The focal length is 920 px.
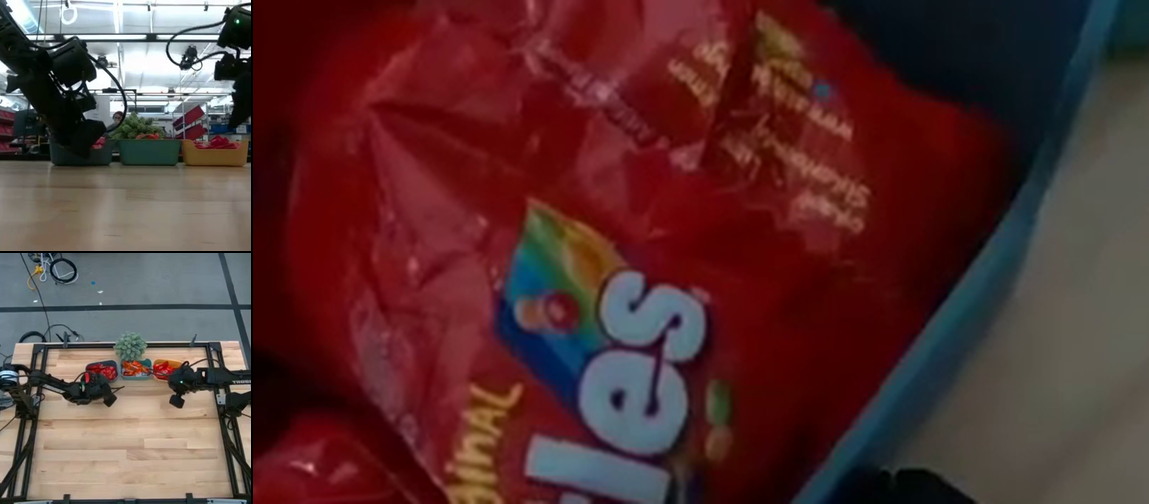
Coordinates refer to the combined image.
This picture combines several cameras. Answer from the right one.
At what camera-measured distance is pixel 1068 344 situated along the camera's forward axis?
0.433 ft

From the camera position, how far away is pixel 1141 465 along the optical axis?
119mm

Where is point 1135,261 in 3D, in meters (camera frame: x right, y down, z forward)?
(0.067, 0.001, 0.136)

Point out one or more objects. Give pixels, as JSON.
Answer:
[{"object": "blue tray", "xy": [1087, 13]}]

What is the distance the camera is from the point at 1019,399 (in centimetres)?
13.0

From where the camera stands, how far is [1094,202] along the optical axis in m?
0.144

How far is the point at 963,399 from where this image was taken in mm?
132

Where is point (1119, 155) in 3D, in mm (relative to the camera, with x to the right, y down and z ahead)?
(69, -16, 147)

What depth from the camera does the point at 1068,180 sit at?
0.483 feet

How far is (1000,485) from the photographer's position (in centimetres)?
12.4

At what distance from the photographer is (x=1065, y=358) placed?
131mm
